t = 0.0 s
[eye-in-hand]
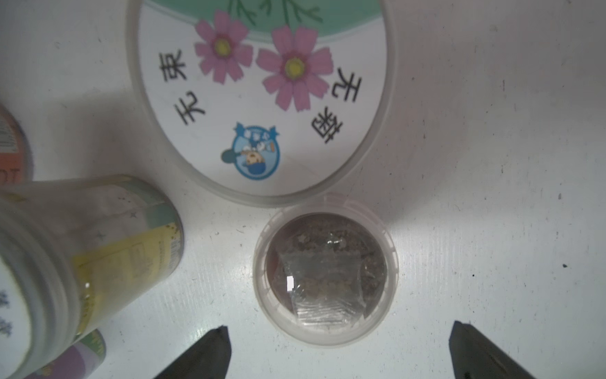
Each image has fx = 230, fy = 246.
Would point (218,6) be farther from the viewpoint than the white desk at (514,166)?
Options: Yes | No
No
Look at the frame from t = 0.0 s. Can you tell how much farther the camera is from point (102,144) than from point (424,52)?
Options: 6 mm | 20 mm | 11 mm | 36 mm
36 mm
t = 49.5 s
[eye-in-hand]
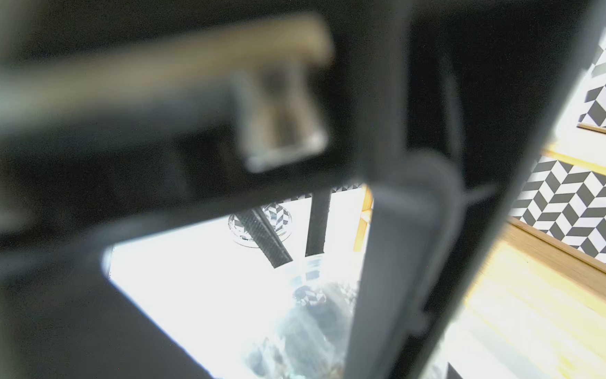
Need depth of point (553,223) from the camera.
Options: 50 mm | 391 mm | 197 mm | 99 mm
391 mm
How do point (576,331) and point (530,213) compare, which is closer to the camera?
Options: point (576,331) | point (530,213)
point (576,331)
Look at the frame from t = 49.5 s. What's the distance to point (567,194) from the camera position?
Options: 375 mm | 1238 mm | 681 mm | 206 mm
375 mm
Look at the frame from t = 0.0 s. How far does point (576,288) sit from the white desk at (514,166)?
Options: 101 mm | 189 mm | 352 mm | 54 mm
101 mm
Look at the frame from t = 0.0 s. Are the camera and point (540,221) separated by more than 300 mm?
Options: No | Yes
No
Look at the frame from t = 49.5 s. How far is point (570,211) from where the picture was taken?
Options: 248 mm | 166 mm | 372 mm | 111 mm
372 mm
